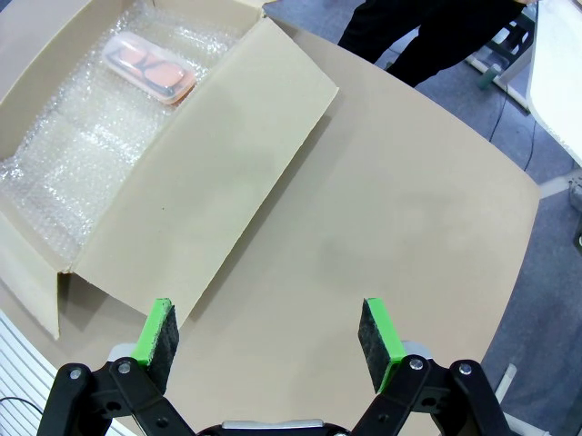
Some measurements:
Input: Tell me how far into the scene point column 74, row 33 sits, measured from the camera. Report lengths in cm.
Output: It's roughly 33.5 centimeters from the lens.
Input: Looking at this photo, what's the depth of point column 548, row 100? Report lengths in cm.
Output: That's 47.3 centimeters.
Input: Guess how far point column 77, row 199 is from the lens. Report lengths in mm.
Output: Roughly 360 millimeters.
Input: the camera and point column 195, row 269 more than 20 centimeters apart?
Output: Yep
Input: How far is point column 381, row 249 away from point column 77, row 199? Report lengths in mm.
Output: They're about 388 millimeters apart.
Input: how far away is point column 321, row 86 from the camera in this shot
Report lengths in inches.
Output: Estimated at 14.5 inches.
